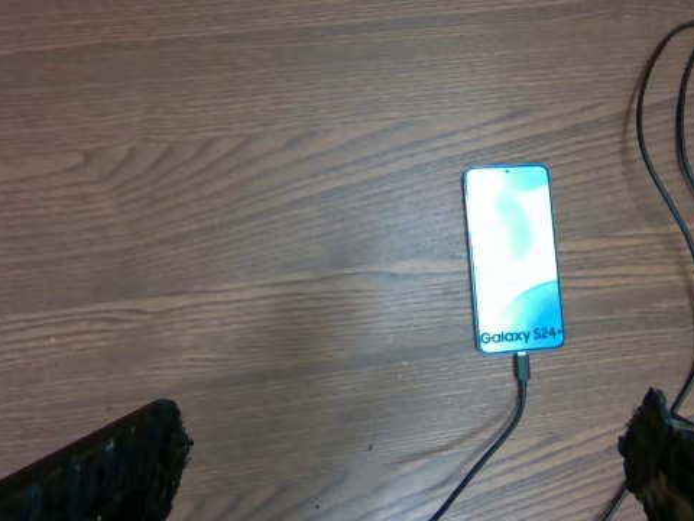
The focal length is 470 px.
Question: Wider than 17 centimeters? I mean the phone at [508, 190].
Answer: No

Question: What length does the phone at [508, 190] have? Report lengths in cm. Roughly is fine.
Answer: My estimate is 16 centimeters.

